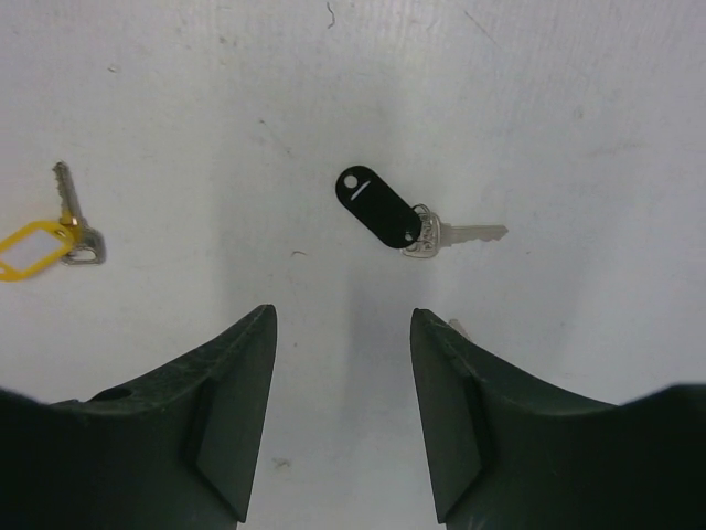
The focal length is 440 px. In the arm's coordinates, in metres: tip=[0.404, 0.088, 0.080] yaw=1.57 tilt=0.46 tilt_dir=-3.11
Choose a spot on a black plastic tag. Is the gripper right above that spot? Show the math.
Black plastic tag: at (364, 192)
Going straight down, the gripper lands at: (346, 240)
Offset right in the picture ≈ 0.008 m
Offset up in the picture ≈ 0.025 m
Picture right, in the arm's axes = (cos(yaw), sin(yaw)) = (cos(1.57), sin(1.57)) = (0.001, 1.000)
Picture up, in the arm's axes = (-sin(yaw), cos(yaw)) = (-1.000, 0.001)
Move = offset right × picture right + offset up × picture up = 0.008 × (0.001, 1.000) + 0.025 × (-1.000, 0.001) = (-0.025, 0.008) m
New position = tip + move = (0.404, 0.088) + (-0.025, 0.008) = (0.379, 0.096) m
Length of the move = √((-0.025)² + 0.008²) = 0.026 m
Lined up (within 0.02 m)? 0.026 ≥ 0.02, so no
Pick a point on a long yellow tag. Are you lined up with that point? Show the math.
Long yellow tag: at (42, 242)
Going straight down, the gripper lands at: (346, 240)
Offset right in the picture ≈ -0.151 m
Offset up in the picture ≈ 0.000 m
Picture right, in the arm's axes = (cos(yaw), sin(yaw)) = (cos(1.57), sin(1.57)) = (0.001, 1.000)
Picture up, in the arm's axes = (-sin(yaw), cos(yaw)) = (-1.000, 0.001)
Move = offset right × picture right + offset up × picture up = -0.151 × (0.001, 1.000) + 0.000 × (-1.000, 0.001) = (0.000, -0.151) m
New position = tip + move = (0.404, 0.088) + (0.000, -0.151) = (0.404, -0.063) m
Length of the move = √(0.000² + (-0.151)²) = 0.151 m
Lined up (within 0.02 m)? 0.151 ≥ 0.02, so no
